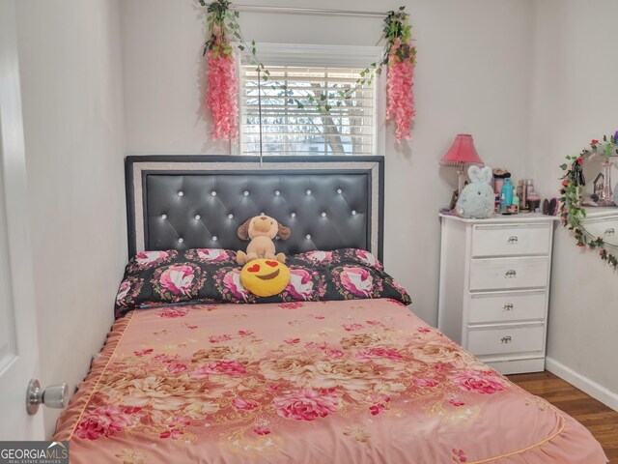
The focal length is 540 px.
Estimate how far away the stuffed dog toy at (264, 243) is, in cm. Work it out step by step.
Edge pixels: (237, 232), (290, 232)
Real size ≈ 32.7 cm
Apparent size = 290 − 237 = 53 px
Depth = focal length × real size ÷ apparent size = 540 × 32.7 ÷ 53 = 333.2 cm
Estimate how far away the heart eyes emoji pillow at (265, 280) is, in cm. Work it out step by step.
Edge pixels: (239, 277), (290, 277)
Real size ≈ 28.0 cm
Apparent size = 290 − 239 = 51 px
Depth = focal length × real size ÷ apparent size = 540 × 28.0 ÷ 51 = 296.5 cm
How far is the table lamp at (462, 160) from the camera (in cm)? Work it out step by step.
Edge pixels: (468, 133), (459, 191)
Real size ≈ 37.9 cm
Apparent size = √((468 − 459)² + (191 − 133)²) = 59 px
Depth = focal length × real size ÷ apparent size = 540 × 37.9 ÷ 59 = 346.9 cm
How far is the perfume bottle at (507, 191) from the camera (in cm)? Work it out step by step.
Edge pixels: (506, 177), (505, 209)
Real size ≈ 21.0 cm
Apparent size = √((506 − 505)² + (209 − 177)²) = 32 px
Depth = focal length × real size ÷ apparent size = 540 × 21.0 ÷ 32 = 354.4 cm
